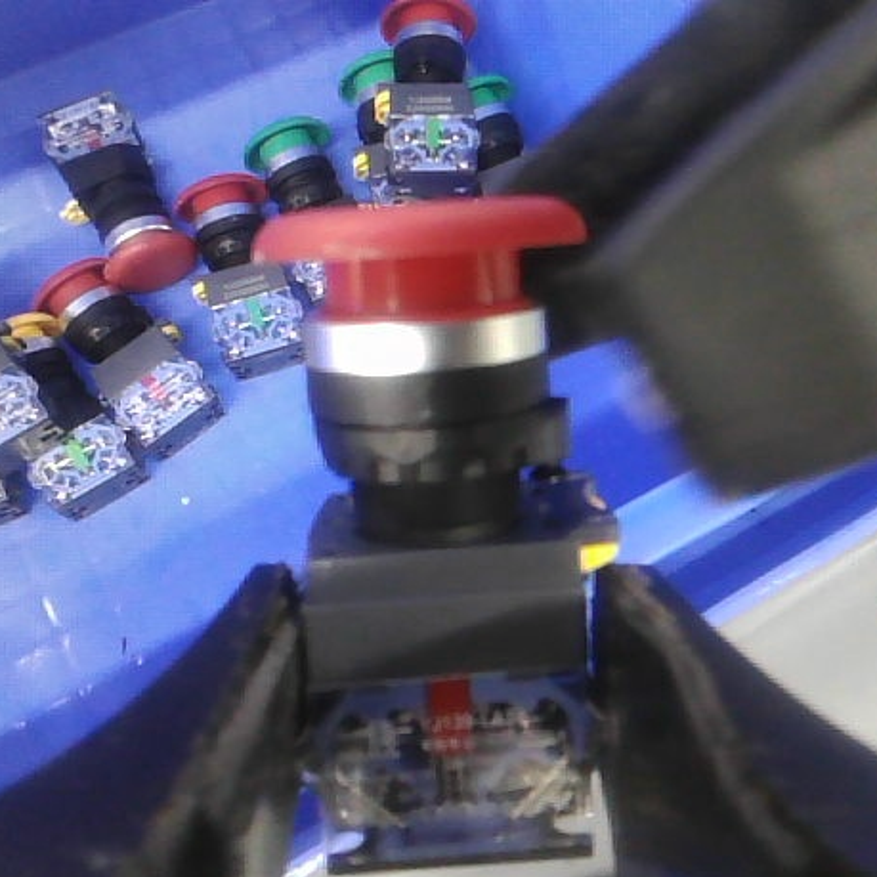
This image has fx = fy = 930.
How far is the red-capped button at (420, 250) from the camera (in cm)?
9.1
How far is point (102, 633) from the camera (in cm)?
35.9
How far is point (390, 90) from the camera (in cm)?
36.4
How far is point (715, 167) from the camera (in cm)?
6.5
